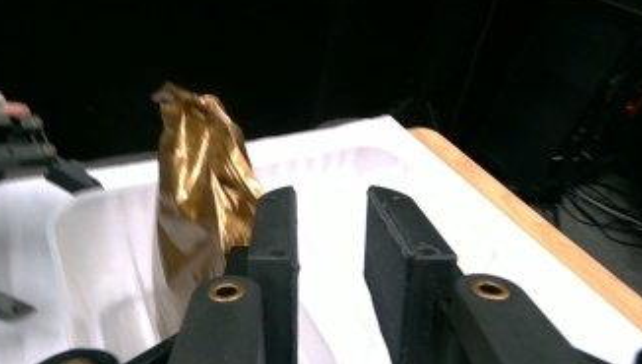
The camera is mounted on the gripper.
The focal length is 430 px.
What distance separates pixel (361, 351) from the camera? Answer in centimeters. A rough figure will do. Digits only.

29

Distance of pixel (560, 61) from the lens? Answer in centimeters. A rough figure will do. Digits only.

137

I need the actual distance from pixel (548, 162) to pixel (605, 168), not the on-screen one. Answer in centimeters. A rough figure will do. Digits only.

52

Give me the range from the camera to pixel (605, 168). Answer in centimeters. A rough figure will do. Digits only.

182

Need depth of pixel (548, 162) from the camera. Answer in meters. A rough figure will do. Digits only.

1.49

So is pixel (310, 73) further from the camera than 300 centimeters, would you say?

no

